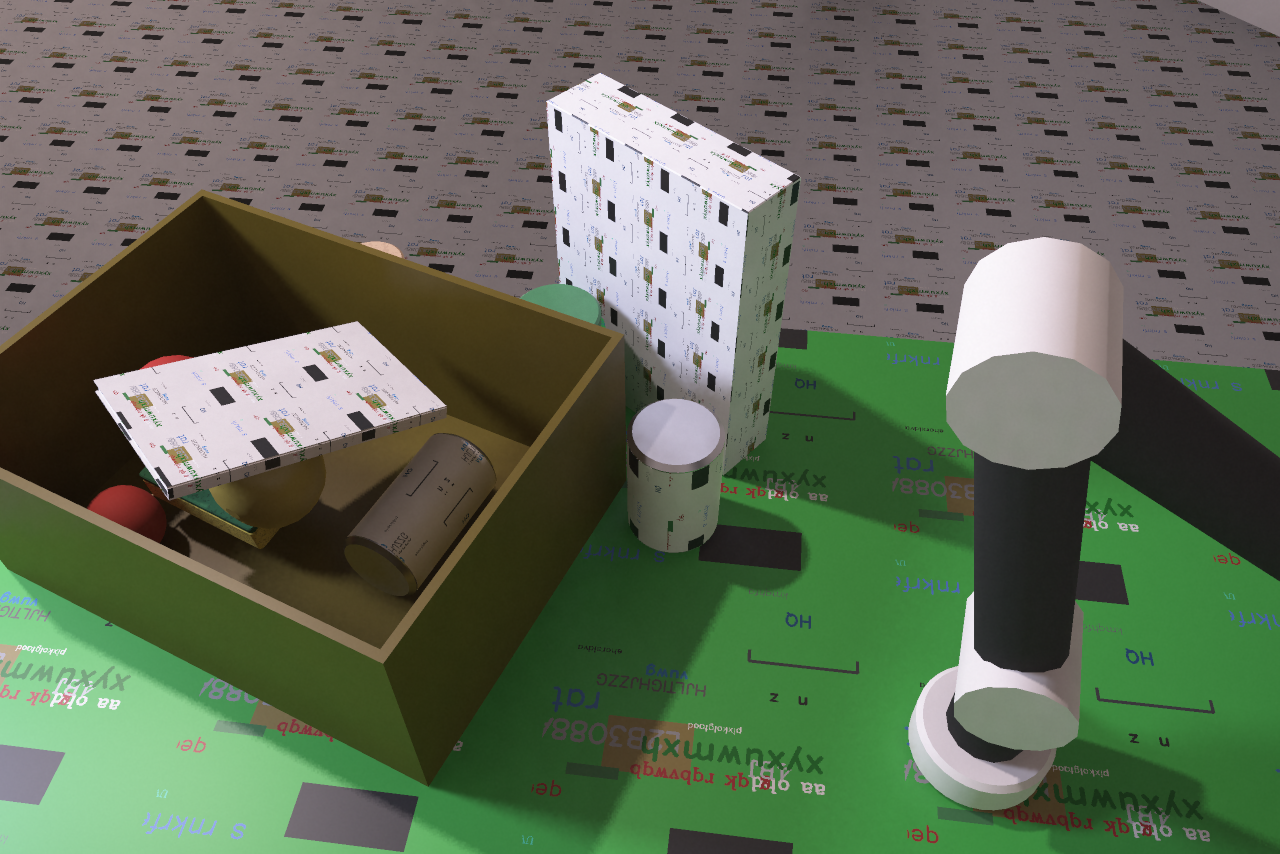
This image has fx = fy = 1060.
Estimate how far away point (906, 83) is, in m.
3.002
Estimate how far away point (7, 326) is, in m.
2.334
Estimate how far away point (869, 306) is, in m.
2.377
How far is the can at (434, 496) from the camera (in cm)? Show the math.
Physical span ~ 13.2 cm
Opposite edges: (367, 581), (475, 446)
Span in pixels = sqrt((475 - 367)**2 + (581 - 446)**2) = 173 px
Distance from the camera = focal length * physical span / span in pixels = 1060 * 13.2 / 173 = 80.9 cm
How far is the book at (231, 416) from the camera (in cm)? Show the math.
Physical span ~ 20.4 cm
Opposite edges: (128, 440), (415, 376)
Span in pixels = sqrt((415 - 128)**2 + (440 - 376)**2) = 294 px
Distance from the camera = focal length * physical span / span in pixels = 1060 * 20.4 / 294 = 73.6 cm
